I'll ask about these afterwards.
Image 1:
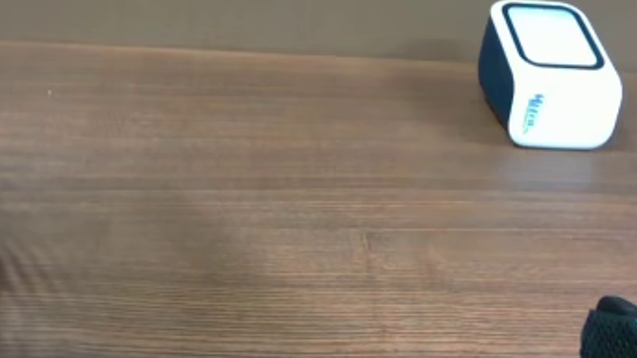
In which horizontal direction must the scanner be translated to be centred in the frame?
Left.

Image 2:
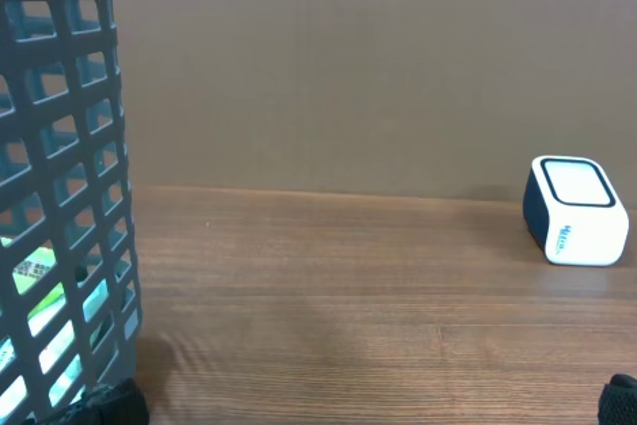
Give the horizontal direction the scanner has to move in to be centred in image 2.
Left.

